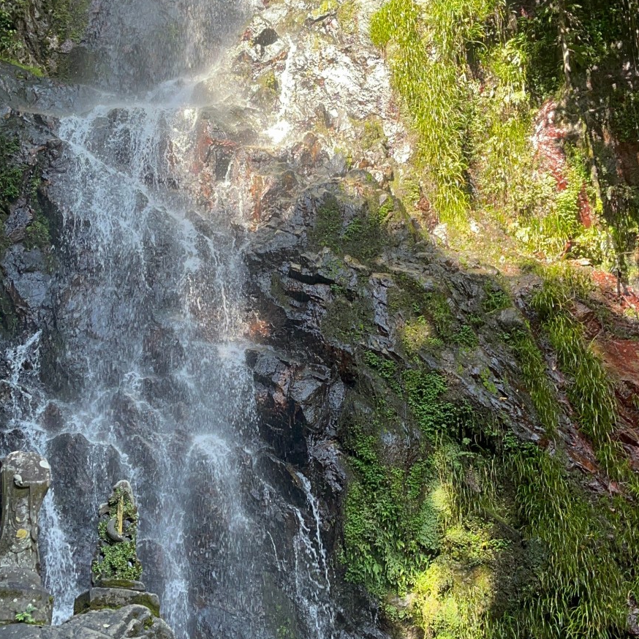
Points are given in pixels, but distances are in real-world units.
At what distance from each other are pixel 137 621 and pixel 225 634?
4.42 metres

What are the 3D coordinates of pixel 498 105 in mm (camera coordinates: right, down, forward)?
(3282, -3906, 12622)

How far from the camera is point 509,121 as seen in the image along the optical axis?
1240cm

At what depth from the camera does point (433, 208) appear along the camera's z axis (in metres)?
12.3

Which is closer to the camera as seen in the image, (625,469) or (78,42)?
(625,469)

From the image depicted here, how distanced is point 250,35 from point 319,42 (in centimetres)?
201

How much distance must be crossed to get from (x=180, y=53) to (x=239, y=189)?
567 centimetres

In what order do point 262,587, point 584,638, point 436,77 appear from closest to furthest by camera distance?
point 584,638
point 262,587
point 436,77

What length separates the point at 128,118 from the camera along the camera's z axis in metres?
13.9

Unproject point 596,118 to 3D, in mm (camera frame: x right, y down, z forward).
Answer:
(4745, -3451, 11811)

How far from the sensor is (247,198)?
12.6m

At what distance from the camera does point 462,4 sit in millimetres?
13122

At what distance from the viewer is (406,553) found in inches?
352

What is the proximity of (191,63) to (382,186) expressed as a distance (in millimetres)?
6700

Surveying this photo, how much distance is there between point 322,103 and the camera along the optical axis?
13.7 m

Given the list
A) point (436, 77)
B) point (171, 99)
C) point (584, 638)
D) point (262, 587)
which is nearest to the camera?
point (584, 638)

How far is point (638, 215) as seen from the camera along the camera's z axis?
11.2 m

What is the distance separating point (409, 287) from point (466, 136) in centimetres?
369

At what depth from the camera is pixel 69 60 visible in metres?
15.7

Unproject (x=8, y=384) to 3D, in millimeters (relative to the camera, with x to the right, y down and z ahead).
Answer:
(-4795, 1011, 10700)

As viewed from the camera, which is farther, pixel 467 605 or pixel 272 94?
pixel 272 94

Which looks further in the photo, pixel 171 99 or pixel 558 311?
pixel 171 99

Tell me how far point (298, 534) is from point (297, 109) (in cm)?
836
